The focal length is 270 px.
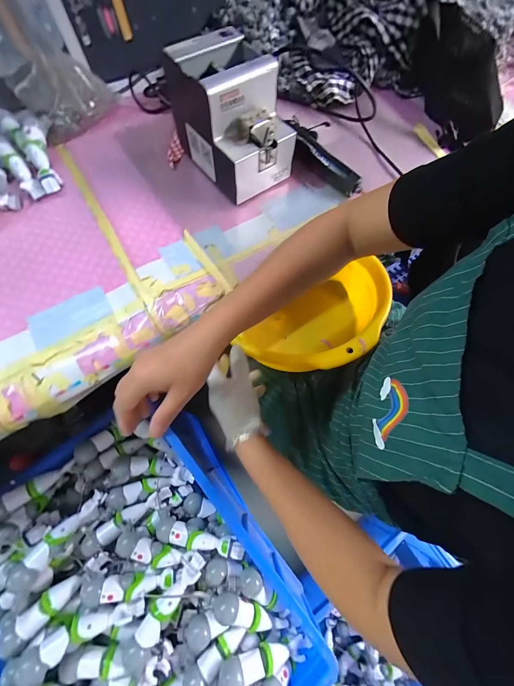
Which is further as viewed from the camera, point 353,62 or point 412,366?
point 353,62

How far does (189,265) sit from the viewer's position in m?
0.418

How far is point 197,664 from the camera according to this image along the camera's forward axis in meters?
0.390

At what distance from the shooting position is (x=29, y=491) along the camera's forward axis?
441 mm

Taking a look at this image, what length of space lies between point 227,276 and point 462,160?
0.969 ft

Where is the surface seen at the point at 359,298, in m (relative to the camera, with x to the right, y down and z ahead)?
(0.191, -0.083, 0.499)

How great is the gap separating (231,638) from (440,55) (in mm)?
1144

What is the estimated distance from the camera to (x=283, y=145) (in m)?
0.428

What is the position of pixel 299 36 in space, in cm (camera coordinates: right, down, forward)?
(9.7, -70.0, 61.1)

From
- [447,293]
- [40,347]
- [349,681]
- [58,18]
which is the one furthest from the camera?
[349,681]

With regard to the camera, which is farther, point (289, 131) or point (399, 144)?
point (399, 144)

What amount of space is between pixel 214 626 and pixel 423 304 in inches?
20.96

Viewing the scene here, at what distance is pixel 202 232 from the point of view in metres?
0.445

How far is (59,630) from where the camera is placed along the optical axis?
14.68 inches

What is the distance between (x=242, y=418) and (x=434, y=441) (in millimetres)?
206

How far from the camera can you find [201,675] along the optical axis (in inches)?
14.85

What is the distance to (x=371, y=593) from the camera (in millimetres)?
248

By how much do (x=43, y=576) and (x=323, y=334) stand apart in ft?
1.938

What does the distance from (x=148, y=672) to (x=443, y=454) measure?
1.723 ft

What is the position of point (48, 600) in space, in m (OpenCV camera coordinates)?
(-0.303, 0.374, 0.389)

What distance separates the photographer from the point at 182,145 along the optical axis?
0.513m

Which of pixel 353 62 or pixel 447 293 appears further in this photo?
pixel 353 62

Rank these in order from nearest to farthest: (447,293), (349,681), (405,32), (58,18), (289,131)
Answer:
(447,293) → (289,131) → (58,18) → (405,32) → (349,681)
